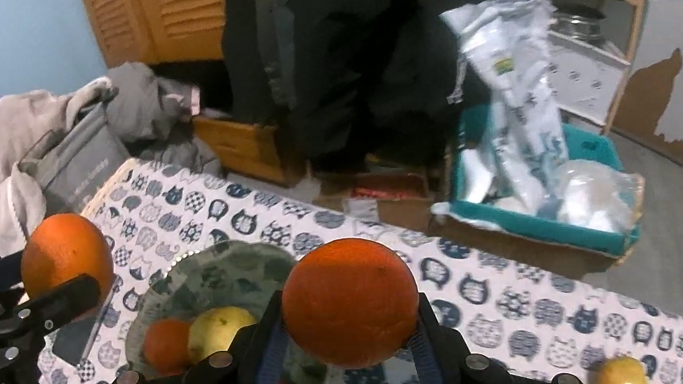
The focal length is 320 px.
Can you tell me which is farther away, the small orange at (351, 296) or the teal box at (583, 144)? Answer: The teal box.
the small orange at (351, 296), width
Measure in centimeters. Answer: Approx. 4 cm.
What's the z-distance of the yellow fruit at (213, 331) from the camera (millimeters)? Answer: Approx. 267 mm.
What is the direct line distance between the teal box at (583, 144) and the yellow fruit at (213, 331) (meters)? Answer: Approx. 0.73 m.
